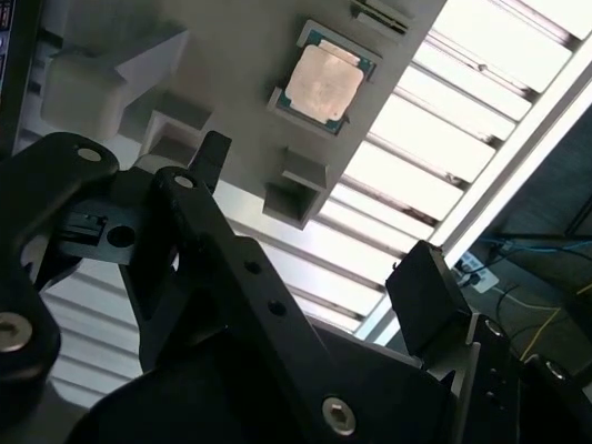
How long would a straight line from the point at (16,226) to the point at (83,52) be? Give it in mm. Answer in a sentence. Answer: The distance is about 278 mm.
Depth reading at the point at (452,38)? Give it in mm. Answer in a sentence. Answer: I'd estimate 296 mm.
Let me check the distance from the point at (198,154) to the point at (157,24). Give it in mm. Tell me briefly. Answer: Roughly 208 mm in a straight line.
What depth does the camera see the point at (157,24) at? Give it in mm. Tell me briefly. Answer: About 290 mm from the camera.
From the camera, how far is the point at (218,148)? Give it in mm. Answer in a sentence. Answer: It's 131 mm away.
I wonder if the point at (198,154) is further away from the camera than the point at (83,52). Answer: no
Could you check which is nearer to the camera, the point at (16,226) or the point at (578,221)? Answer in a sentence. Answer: It looks like the point at (16,226) is nearer.
